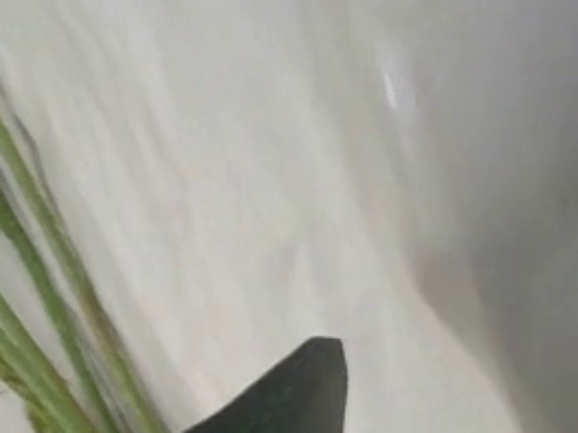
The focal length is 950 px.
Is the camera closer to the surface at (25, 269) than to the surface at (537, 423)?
Nope.
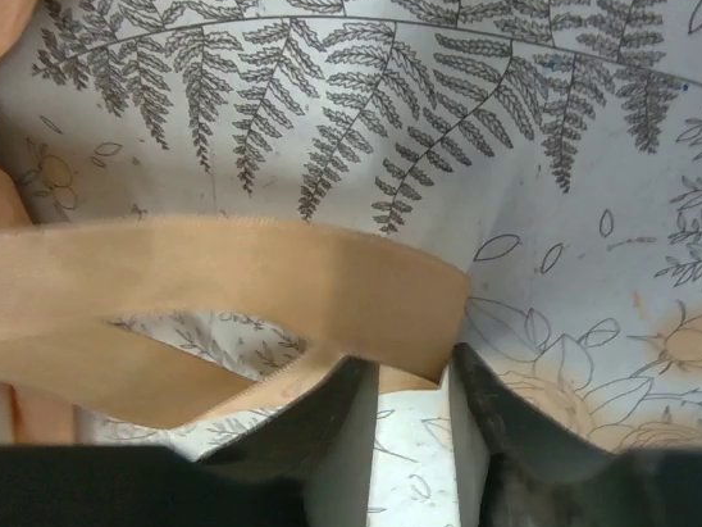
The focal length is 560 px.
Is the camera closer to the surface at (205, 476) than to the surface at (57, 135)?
Yep.
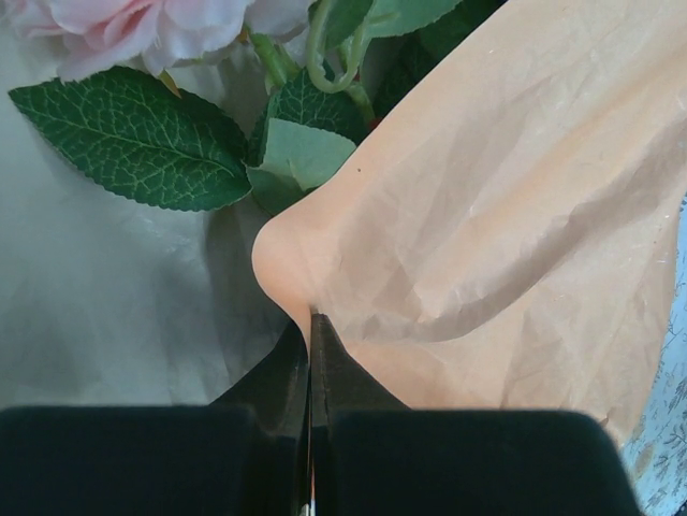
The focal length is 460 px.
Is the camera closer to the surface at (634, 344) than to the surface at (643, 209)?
Nope.
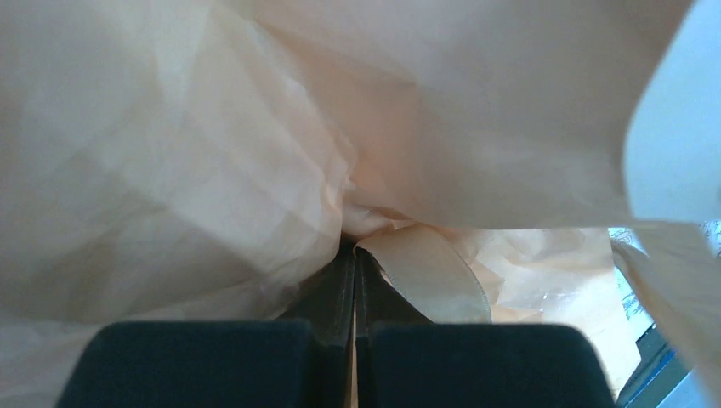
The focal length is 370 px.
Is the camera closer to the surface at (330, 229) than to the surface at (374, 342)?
Nope.
